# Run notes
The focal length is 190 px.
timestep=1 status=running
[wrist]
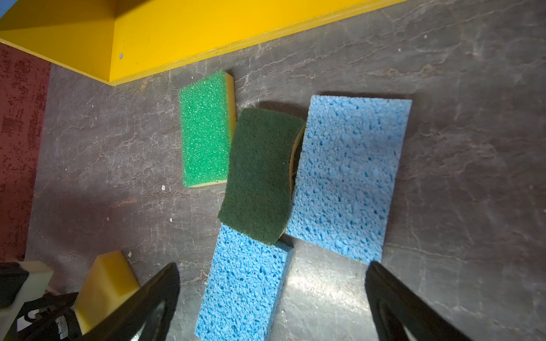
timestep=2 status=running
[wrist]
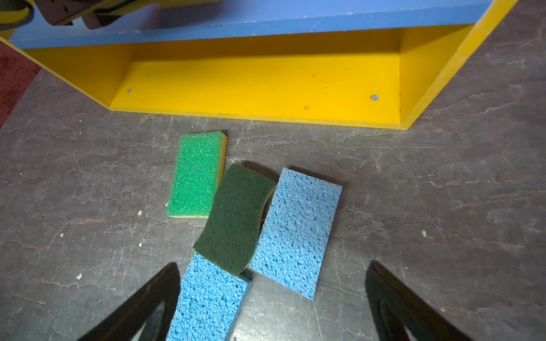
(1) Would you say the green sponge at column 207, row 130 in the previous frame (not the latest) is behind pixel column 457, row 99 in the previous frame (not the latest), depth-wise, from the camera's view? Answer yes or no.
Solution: yes
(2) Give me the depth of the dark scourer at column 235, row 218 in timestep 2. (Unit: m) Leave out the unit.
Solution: 0.229
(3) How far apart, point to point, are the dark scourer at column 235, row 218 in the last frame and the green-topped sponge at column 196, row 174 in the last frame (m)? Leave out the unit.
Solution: 0.085
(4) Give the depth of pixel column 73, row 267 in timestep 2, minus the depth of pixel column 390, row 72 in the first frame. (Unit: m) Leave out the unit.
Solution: 0.123
